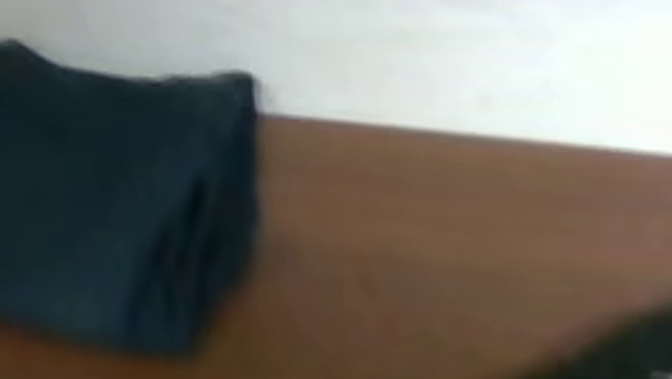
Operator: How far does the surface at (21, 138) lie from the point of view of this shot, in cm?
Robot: around 52.5 centimeters
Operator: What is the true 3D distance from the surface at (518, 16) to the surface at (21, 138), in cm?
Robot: around 36.4 centimeters
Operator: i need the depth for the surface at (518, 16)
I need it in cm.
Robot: around 61.8 centimeters
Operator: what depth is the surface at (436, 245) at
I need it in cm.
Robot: around 56.2 centimeters
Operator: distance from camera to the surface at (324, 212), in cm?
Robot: around 57.4 centimeters
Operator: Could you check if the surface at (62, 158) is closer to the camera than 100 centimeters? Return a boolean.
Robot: true
